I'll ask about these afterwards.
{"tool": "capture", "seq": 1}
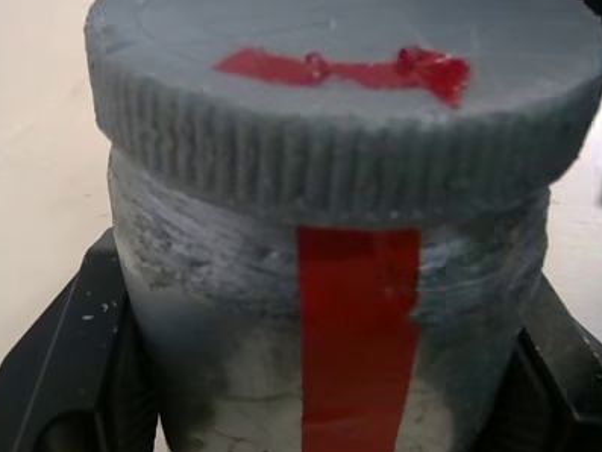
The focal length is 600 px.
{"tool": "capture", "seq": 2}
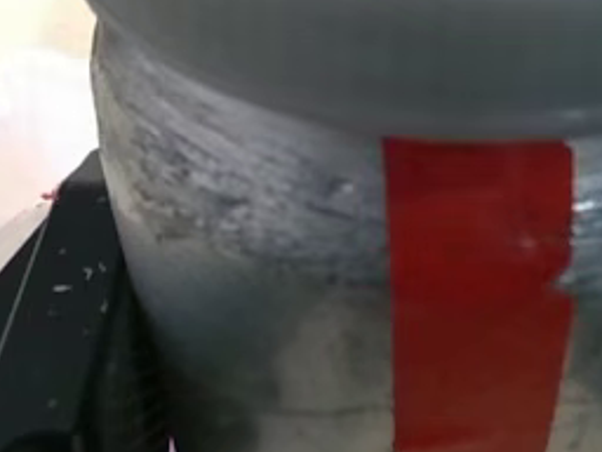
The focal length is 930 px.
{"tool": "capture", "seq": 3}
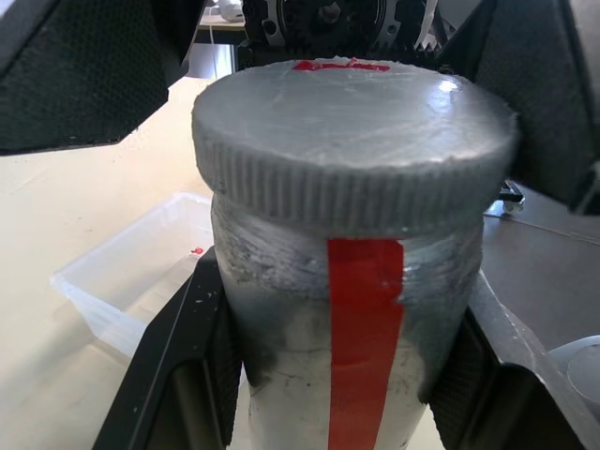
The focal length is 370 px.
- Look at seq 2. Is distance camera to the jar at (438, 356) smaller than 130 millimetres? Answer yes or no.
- Yes.
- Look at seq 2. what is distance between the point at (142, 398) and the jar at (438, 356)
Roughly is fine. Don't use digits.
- Twenty-five millimetres.
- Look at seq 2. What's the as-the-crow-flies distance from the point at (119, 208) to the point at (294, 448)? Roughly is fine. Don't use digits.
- Twenty millimetres.
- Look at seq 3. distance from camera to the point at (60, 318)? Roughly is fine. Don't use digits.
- Two hundred twenty-seven millimetres.
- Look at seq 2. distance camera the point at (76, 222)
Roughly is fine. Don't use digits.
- Seventy-three millimetres.
